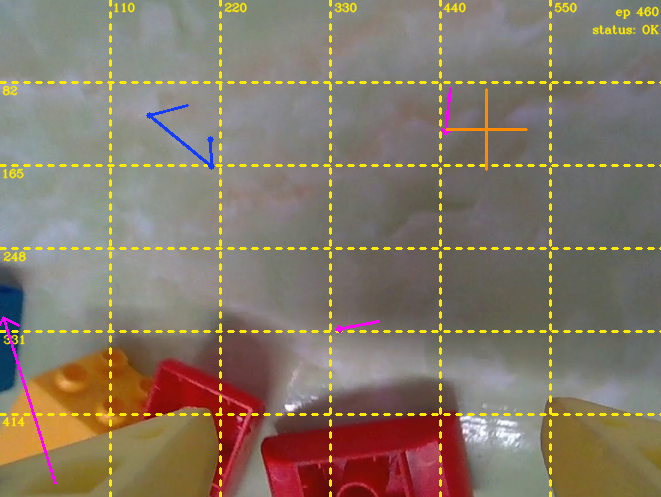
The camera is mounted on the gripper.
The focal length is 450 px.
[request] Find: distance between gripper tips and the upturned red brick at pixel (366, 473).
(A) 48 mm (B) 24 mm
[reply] A
